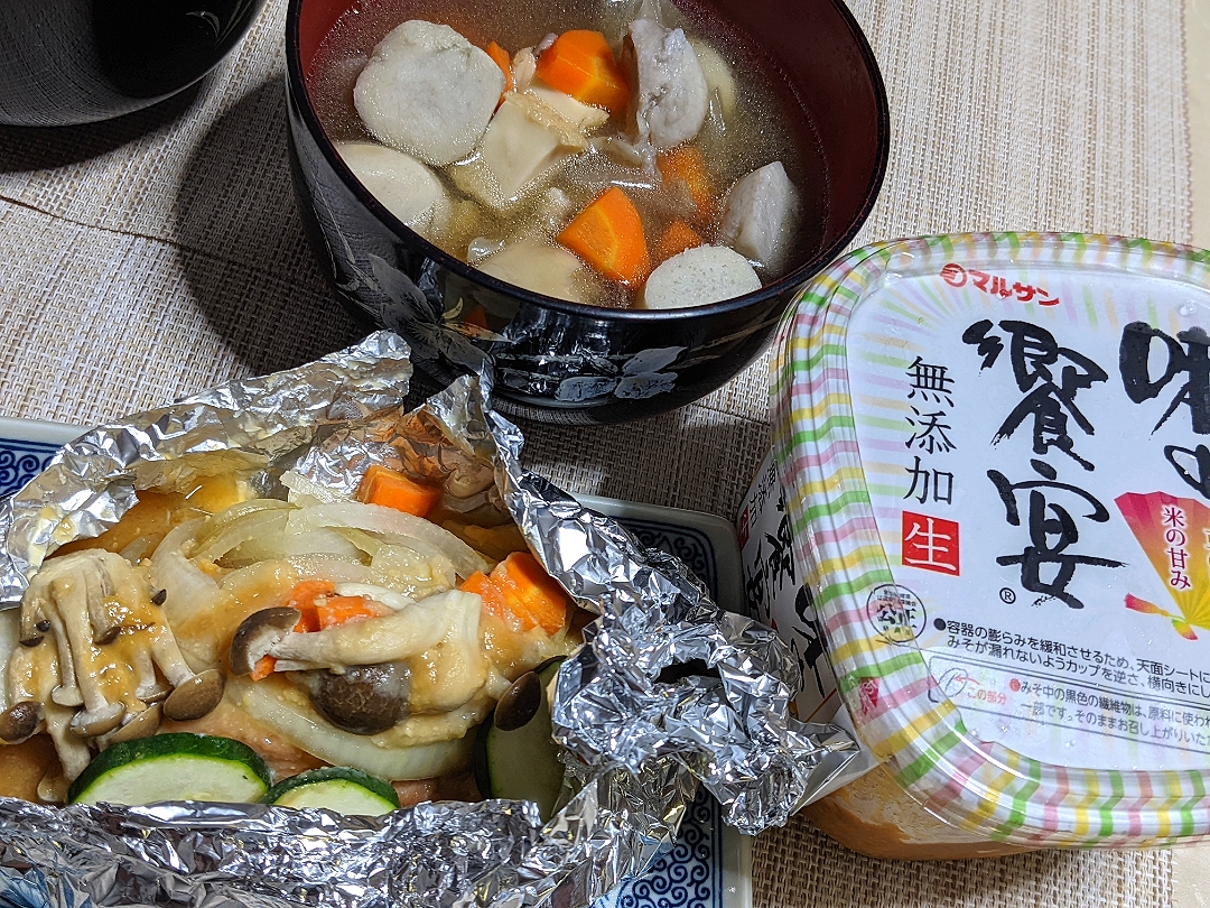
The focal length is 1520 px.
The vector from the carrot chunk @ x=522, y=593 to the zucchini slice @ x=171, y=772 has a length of 81 mm.
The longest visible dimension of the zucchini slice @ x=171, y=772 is 37 mm.
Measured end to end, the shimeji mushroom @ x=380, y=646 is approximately 51 mm.
